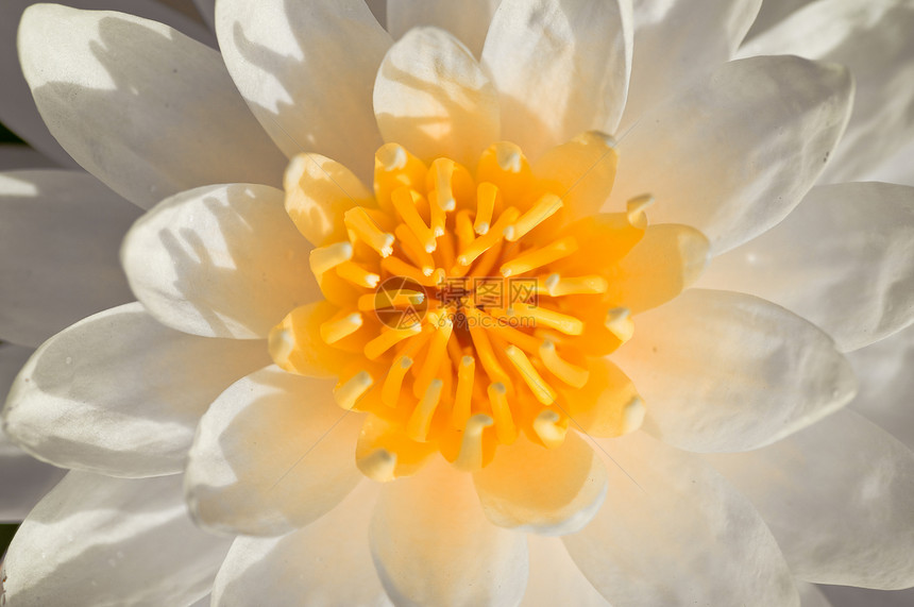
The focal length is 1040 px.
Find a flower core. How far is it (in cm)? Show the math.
Position in the image: (464, 302)
Endpoints: (292, 312), (630, 312)
Apparent size = 630 − 292 = 338 px
Real size ≈ 3.1 cm
Distance from the camera = focal length × real size / apparent size = 1040 × 3.1 / 338 = 9.5 cm
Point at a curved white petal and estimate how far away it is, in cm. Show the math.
Position in the image: (737, 146)
Endpoints: (607, 207), (851, 84)
Apparent size = √((851 − 607)² + (207 − 84)²) = 273 px
Real size ≈ 2.4 cm
Distance from the camera = focal length × real size / apparent size = 1040 × 2.4 / 273 = 9.1 cm
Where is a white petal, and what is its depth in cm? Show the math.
Position in the image: (731, 372)
Endpoints: (612, 357), (855, 383)
Apparent size = √((855 − 612)² + (383 − 357)²) = 244 px
Real size ≈ 2.1 cm
Distance from the camera = focal length × real size / apparent size = 1040 × 2.1 / 244 = 9.0 cm
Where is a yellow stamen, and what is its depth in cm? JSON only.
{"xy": [540, 256], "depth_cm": 9.5}
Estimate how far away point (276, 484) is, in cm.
9.0
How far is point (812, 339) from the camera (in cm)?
8.5
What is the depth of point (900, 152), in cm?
10.2
